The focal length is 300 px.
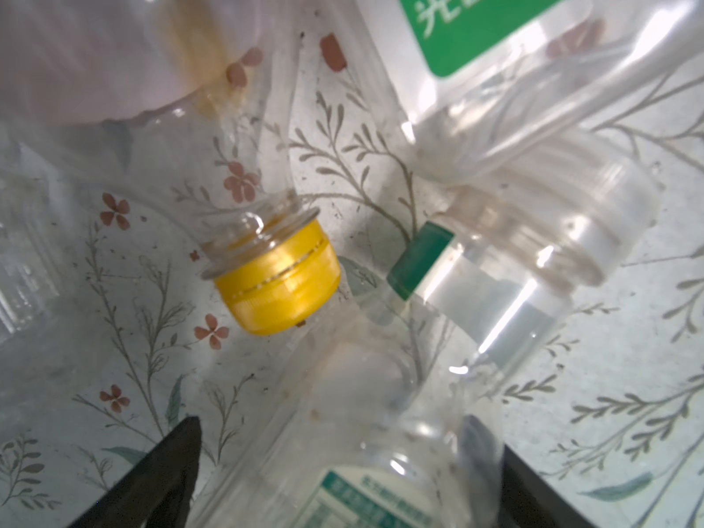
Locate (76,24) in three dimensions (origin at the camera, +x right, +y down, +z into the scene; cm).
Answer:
(-8.4, -6.8, 8.3)

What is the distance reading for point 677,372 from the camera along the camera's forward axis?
0.12 metres

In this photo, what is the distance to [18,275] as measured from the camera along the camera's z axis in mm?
109

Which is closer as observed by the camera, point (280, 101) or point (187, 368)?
point (280, 101)

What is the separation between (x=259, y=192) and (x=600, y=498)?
18.8 centimetres

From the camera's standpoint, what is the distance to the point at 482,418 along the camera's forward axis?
0.11 meters

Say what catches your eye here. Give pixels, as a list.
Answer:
- clear bottle (362, 494)

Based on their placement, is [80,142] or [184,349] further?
[184,349]

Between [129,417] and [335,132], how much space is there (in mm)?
150

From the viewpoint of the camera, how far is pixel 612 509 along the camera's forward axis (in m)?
0.14

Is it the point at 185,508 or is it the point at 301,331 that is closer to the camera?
the point at 185,508

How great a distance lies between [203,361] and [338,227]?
79 mm

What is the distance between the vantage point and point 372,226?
0.10m

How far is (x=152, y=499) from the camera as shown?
65 mm

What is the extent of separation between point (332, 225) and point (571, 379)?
0.11 m

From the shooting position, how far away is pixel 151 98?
0.294 ft

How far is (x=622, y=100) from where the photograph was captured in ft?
0.30

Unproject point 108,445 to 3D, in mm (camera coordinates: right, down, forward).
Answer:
(-121, 84, 136)
